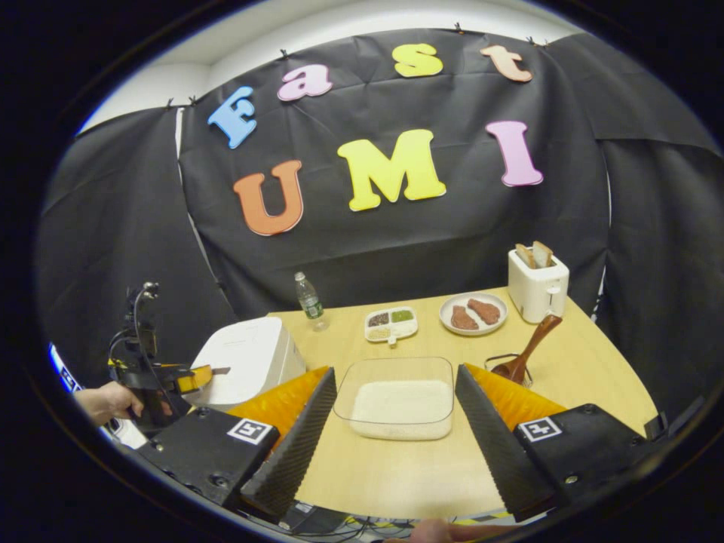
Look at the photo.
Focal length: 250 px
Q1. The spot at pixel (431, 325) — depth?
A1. 682 mm.

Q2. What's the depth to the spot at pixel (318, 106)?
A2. 730 mm.

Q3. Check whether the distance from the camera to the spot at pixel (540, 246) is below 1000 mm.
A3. Yep.

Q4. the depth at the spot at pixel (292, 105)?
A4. 730 mm.

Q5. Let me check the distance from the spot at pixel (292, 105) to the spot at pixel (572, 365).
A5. 1333 mm.

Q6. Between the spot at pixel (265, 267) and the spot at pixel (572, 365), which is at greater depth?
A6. The spot at pixel (265, 267).

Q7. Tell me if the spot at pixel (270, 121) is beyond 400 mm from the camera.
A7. Yep.

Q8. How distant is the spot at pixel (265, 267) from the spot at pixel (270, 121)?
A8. 706 mm.

